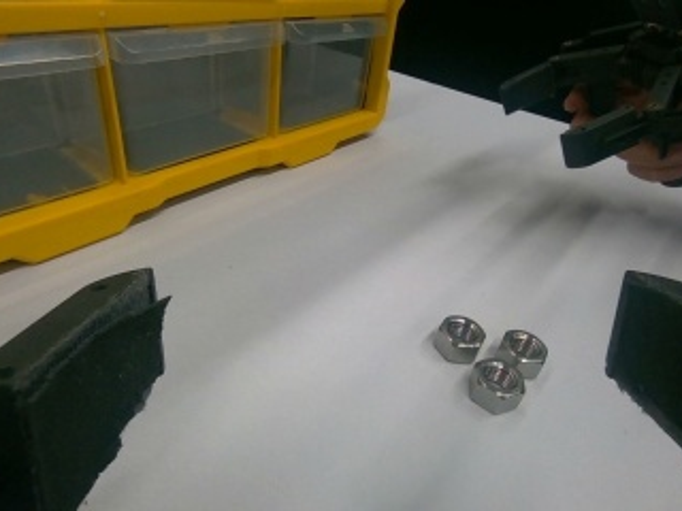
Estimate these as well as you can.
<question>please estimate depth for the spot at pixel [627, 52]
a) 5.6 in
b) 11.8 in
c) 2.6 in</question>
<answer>b</answer>
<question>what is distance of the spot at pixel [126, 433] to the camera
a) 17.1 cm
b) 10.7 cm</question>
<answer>a</answer>
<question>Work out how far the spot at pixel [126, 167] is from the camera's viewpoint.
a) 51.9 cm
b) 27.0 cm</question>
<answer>b</answer>
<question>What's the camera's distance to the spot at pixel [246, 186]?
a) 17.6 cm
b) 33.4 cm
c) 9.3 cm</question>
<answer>b</answer>
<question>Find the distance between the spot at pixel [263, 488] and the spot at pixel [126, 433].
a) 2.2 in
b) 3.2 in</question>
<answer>a</answer>
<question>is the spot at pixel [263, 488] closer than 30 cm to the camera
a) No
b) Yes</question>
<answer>b</answer>
